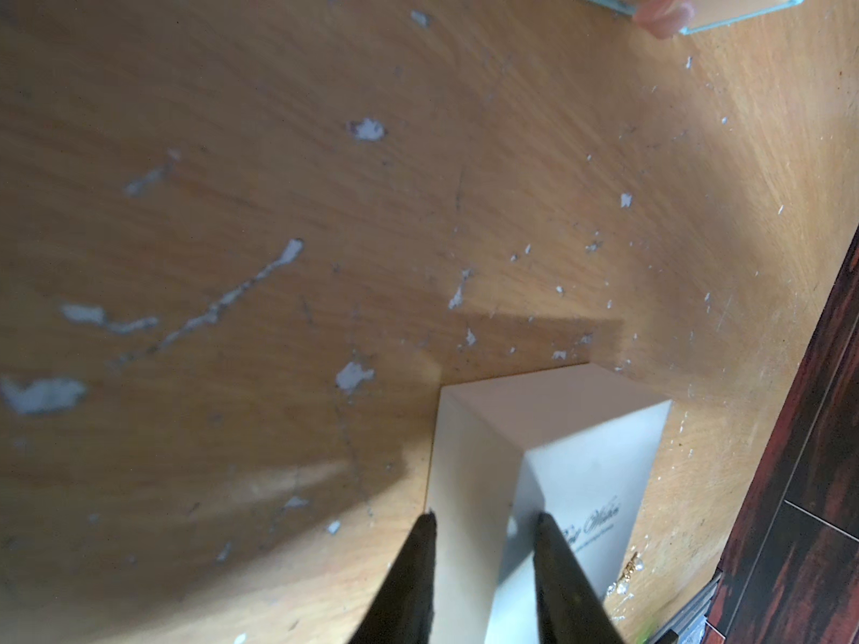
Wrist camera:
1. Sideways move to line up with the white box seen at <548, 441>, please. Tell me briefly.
18 millimeters right or so.
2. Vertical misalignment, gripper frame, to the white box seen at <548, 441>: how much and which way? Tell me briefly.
Approximately 25 millimeters up.
